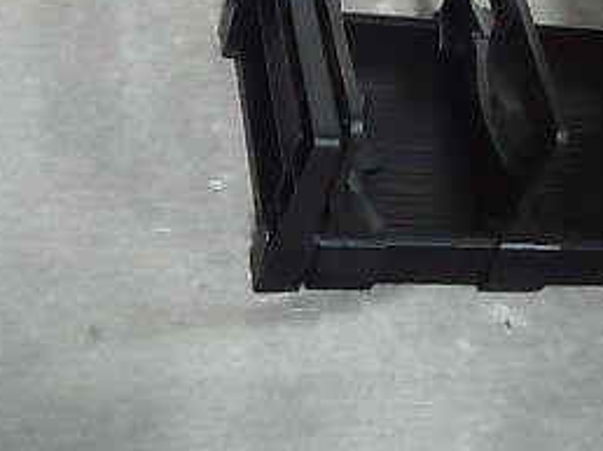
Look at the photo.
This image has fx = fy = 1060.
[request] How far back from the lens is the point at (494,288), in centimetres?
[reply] 38.2cm
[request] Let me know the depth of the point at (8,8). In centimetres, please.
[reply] 40.6cm
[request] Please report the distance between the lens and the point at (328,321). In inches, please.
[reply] 14.1in
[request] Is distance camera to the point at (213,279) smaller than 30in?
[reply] Yes
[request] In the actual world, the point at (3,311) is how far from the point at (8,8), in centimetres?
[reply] 13.3cm
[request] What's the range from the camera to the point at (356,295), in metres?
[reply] 0.368m
